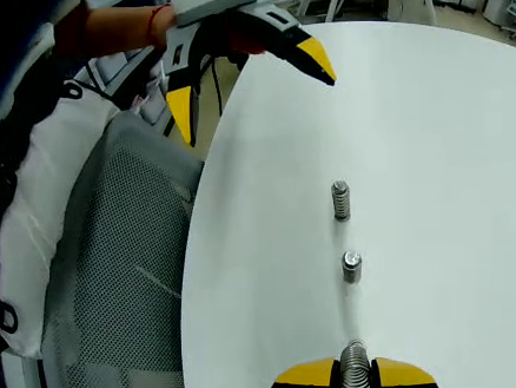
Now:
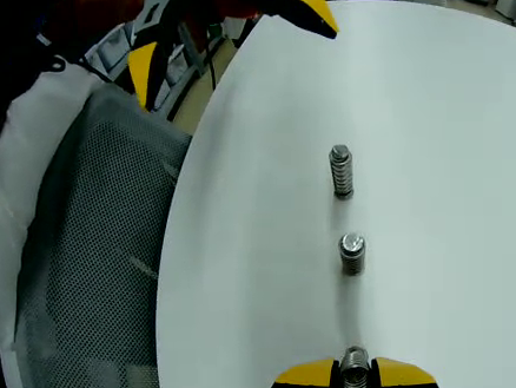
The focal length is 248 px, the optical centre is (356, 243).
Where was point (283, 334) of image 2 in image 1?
[295, 336]
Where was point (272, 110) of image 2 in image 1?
[277, 139]
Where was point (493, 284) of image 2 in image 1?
[472, 290]
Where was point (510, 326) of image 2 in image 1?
[489, 325]
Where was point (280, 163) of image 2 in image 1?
[287, 189]
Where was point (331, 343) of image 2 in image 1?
[332, 347]
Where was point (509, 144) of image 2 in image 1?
[489, 164]
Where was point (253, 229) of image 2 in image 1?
[266, 248]
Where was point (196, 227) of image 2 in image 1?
[214, 245]
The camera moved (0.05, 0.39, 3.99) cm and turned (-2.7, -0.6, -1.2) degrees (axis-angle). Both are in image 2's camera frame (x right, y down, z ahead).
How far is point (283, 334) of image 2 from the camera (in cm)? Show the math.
In image 1: (295, 336)
Lens distortion: too large to triangulate
Estimated depth ≈ 17.7 cm
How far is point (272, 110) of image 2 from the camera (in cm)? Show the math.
In image 1: (277, 139)
Lens distortion: too large to triangulate
Estimated depth ≈ 25.5 cm
